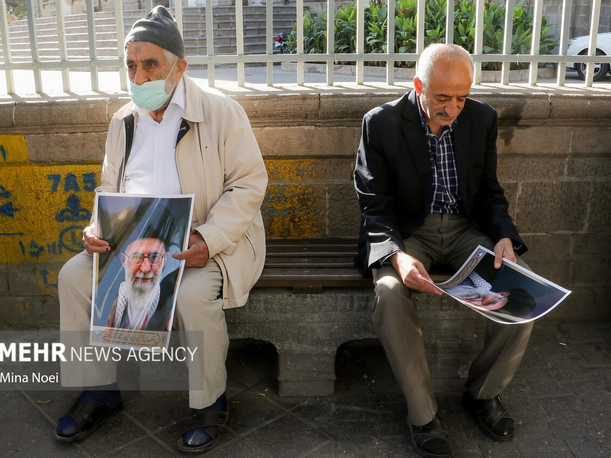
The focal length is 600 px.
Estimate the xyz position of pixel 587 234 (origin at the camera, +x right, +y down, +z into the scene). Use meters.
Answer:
(1.89, 0.04, 4.02)

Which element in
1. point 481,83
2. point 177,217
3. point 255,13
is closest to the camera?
point 177,217

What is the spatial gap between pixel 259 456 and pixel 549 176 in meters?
2.54

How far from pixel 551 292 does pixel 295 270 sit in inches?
50.8

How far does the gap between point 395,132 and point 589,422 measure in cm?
171

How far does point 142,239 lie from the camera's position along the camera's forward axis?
2.82 metres

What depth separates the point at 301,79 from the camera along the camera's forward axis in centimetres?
394

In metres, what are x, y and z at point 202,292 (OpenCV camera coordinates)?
(-0.46, 0.29, 2.72)

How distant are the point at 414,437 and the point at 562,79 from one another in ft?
8.77

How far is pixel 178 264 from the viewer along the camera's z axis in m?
2.77

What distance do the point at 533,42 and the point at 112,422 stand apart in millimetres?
3422

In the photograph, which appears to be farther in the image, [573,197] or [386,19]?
[386,19]

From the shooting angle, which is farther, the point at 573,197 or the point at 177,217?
the point at 573,197

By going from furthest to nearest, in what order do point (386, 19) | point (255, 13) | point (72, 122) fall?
1. point (255, 13)
2. point (386, 19)
3. point (72, 122)

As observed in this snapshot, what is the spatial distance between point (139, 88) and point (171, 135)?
265 mm

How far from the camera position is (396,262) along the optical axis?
9.26ft

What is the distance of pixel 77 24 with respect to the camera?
1780cm

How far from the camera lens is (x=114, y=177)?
10.1 feet

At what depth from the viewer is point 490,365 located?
2895 mm

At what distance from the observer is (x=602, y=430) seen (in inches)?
113

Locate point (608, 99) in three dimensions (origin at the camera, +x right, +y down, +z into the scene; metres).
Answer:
(1.88, -0.81, 3.73)

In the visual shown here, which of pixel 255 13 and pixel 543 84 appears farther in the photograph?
pixel 255 13

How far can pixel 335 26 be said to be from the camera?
26.7 feet
